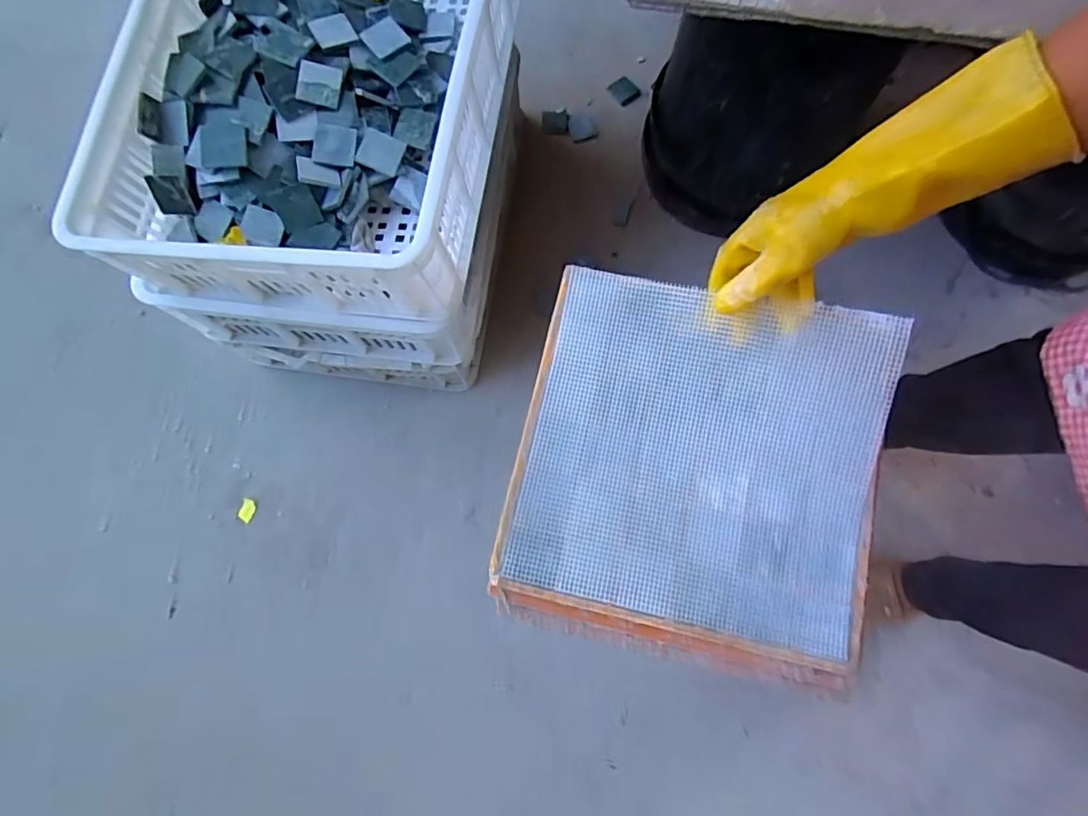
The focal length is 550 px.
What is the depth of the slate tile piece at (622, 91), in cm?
111.5
